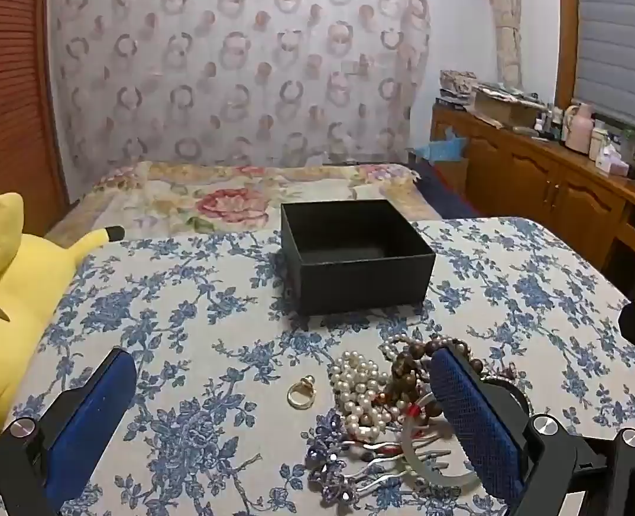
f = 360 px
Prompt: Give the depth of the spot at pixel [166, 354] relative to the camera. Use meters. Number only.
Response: 0.28

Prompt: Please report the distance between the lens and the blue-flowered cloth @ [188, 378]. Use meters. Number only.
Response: 0.26

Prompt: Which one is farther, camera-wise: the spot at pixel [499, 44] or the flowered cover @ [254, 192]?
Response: spot at pixel [499, 44]

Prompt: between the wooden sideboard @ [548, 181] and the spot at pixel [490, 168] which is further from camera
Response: spot at pixel [490, 168]

